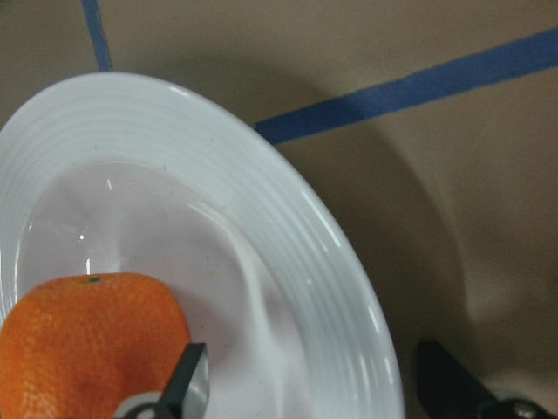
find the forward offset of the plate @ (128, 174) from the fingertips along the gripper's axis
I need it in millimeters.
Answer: That'd be 8 mm.
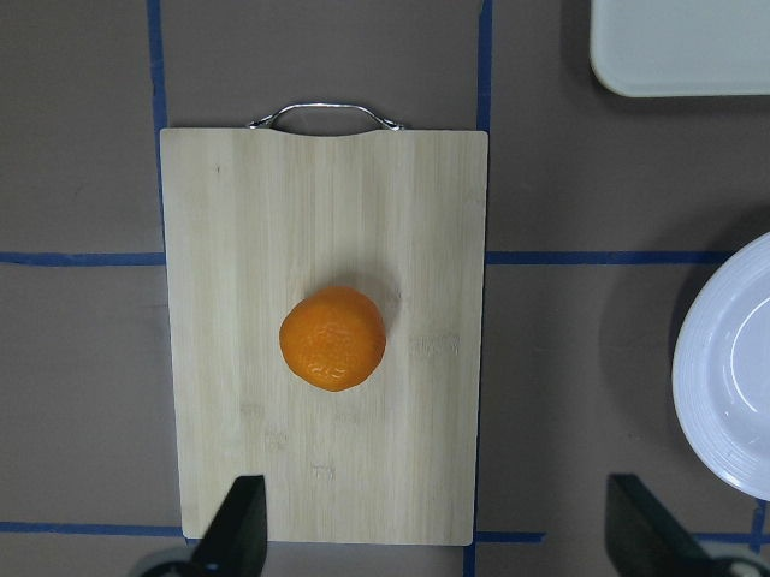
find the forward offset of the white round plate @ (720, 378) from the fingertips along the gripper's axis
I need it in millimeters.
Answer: That'd be 258 mm.
